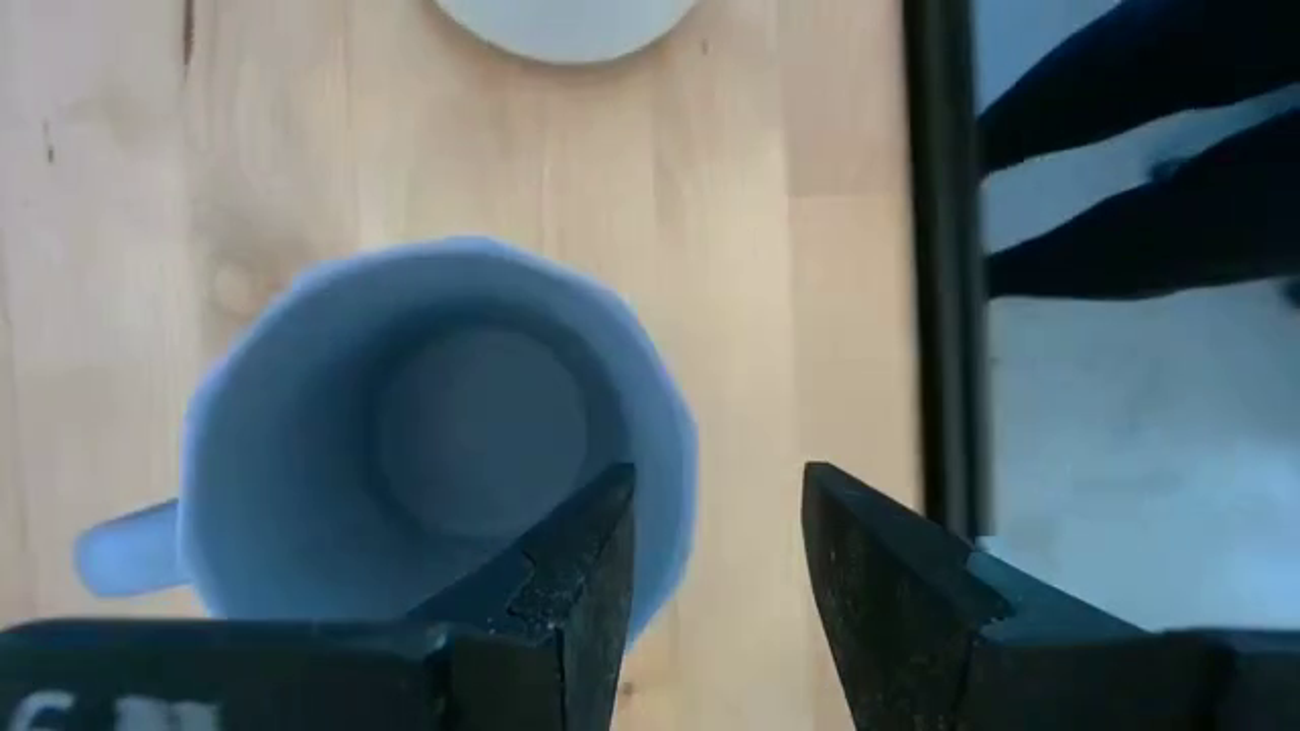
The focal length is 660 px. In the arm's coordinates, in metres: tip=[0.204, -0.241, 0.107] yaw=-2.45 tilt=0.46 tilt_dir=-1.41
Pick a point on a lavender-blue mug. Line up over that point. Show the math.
Lavender-blue mug: pixel (439, 439)
Spot straight below the gripper: (599, 442)
Offset right in the picture ≈ -0.052 m
Offset up in the picture ≈ 0.003 m
Picture right, in the arm's axes = (cos(yaw), sin(yaw)) = (cos(-2.45), sin(-2.45)) = (-0.770, -0.638)
Picture up, in the arm's axes = (-sin(yaw), cos(yaw)) = (0.638, -0.770)
Move = offset right * picture right + offset up * picture up = -0.052 * (-0.770, -0.638) + 0.003 * (0.638, -0.770) = (0.042, 0.031) m
Goal = tip + move = (0.204, -0.241) + (0.042, 0.031) = (0.246, -0.210) m
Distance to move = sqrt(0.042^2 + 0.031^2) = 0.052 m
Lined up before the move (within 0.02 m)? 0.052 >= 0.02, so no
